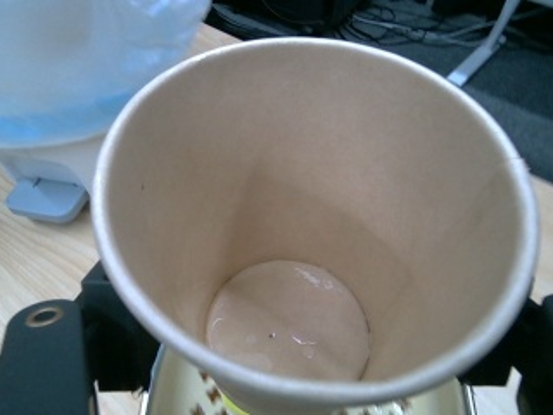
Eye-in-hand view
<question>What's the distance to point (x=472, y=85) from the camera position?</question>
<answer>1.65 m</answer>
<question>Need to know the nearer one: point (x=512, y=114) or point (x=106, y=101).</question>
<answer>point (x=106, y=101)</answer>
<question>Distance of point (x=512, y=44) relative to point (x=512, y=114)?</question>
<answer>0.55 m</answer>
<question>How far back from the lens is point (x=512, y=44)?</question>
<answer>1.86 m</answer>
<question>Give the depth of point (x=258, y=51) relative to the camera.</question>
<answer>0.09 m</answer>
